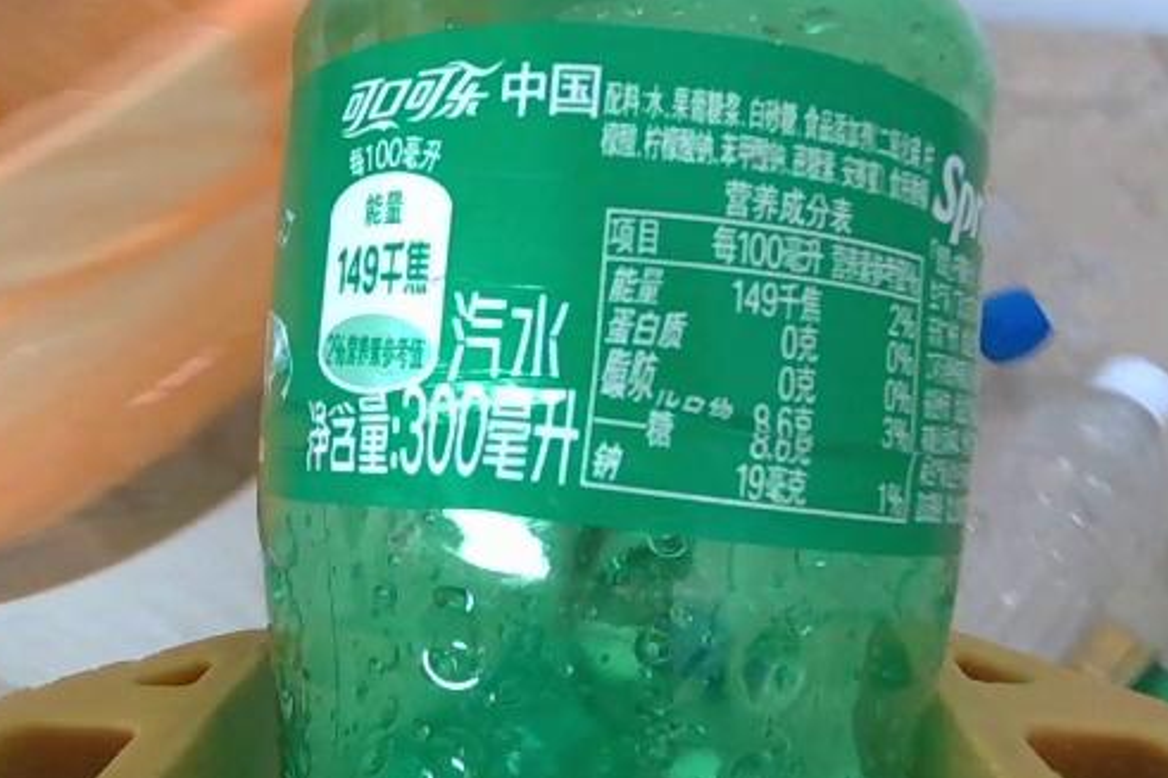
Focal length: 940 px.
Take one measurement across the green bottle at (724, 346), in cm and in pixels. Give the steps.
True size ≈ 5.3 cm
Opposite edges: (272, 323), (972, 360)
Apparent size = sqrt((972 - 272)^2 + (360 - 323)^2) = 701 px
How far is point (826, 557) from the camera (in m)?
0.06
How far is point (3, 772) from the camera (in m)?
0.07
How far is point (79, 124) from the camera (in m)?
0.13
